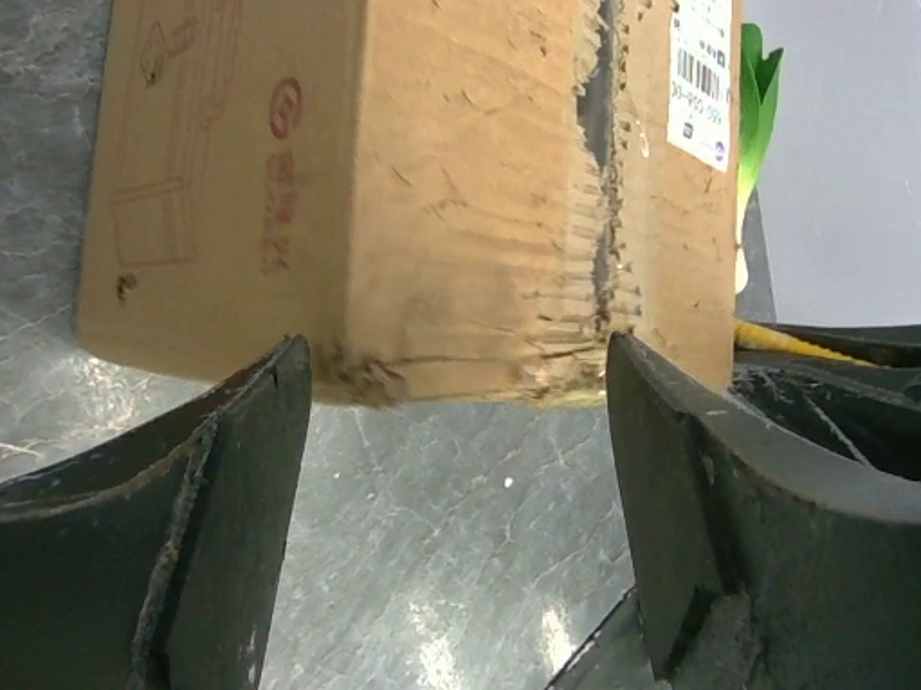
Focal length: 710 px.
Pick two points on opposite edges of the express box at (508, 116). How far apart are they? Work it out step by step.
Physical size: about 25.6 cm
Opposite edges: (100, 116), (743, 116)
Size in pixels = 743 - 100 = 643 px
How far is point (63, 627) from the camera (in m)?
0.060
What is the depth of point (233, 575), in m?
0.098
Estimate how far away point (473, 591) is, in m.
0.429
